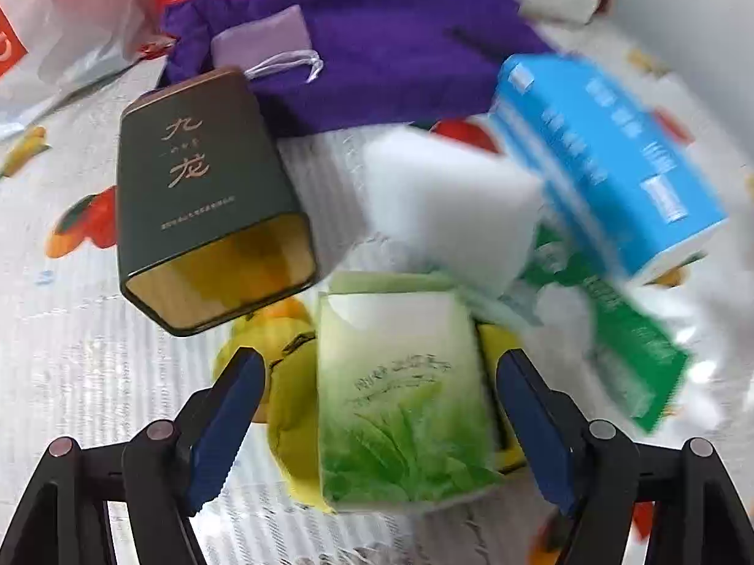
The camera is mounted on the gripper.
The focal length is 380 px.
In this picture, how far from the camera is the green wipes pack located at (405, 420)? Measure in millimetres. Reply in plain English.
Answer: Relative to the camera, the green wipes pack located at (405, 420) sits at a depth of 108 mm.
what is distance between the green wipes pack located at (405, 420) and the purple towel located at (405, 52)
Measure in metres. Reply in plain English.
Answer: In the real scene, the green wipes pack located at (405, 420) and the purple towel located at (405, 52) are separated by 0.300 m, point to point.
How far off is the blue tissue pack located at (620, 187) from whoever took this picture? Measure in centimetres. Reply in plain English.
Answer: In camera coordinates, the blue tissue pack located at (620, 187) has a depth of 16.3 cm.
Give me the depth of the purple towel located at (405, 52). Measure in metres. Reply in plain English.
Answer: From where the picture was taken, the purple towel located at (405, 52) is about 0.300 m away.
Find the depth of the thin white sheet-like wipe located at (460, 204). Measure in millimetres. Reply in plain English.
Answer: Measured from the camera, the thin white sheet-like wipe located at (460, 204) is 162 mm away.
